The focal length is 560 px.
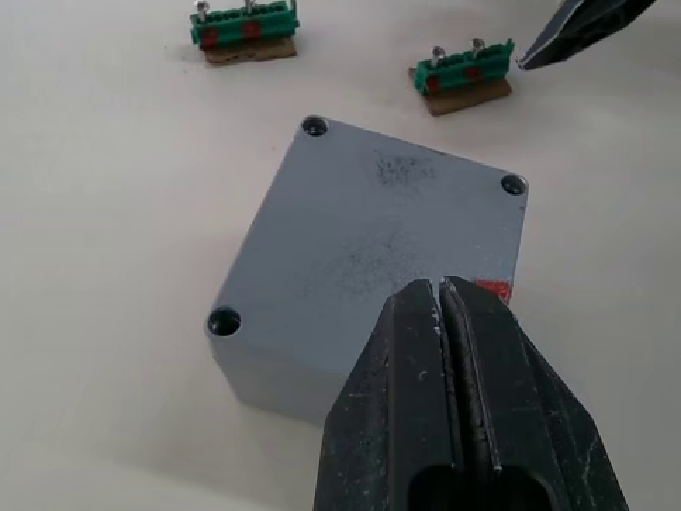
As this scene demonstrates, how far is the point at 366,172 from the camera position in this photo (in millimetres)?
150

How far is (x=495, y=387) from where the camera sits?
6.3 centimetres

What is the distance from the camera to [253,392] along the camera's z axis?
150mm

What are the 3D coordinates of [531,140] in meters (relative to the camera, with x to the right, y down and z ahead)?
(0.081, -0.049, 0.229)

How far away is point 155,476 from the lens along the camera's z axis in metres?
0.15

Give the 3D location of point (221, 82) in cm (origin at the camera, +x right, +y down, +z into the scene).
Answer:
(-5.0, -7.3, 23.8)

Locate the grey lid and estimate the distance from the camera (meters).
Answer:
(383, 218), 0.142 meters

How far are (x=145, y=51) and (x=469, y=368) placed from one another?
0.744ft

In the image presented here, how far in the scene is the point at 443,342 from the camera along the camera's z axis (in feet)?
0.24

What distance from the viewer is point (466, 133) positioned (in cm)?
23.1

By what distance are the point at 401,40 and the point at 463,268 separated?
0.523ft

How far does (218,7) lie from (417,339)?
0.24 meters

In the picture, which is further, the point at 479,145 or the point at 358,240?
the point at 479,145

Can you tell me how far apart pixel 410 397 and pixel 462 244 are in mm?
82

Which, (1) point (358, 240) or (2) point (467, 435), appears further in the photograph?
(1) point (358, 240)

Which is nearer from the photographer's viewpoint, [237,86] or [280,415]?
[280,415]

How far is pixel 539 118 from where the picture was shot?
235 mm

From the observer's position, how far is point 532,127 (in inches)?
9.16
